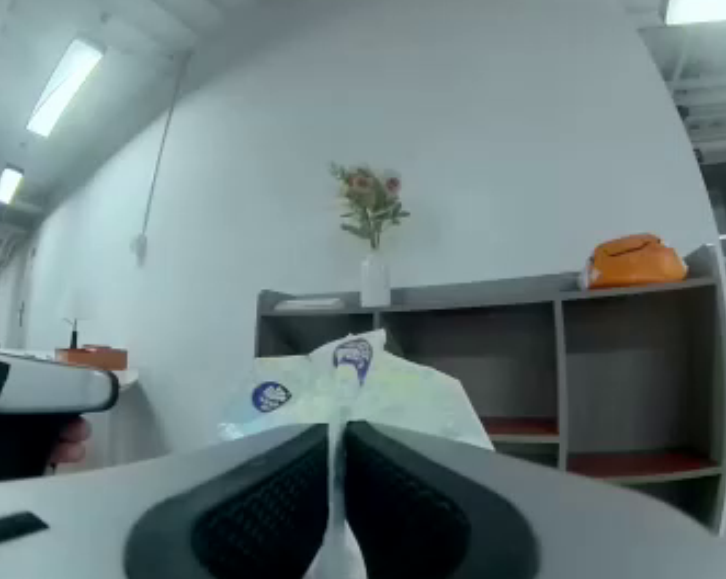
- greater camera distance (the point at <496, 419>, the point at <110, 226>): point at <110, 226>
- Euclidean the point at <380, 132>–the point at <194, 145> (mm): 1040
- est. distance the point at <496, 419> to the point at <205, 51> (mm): 2323
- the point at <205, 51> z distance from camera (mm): 1610
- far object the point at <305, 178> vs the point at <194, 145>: point at <194, 145>
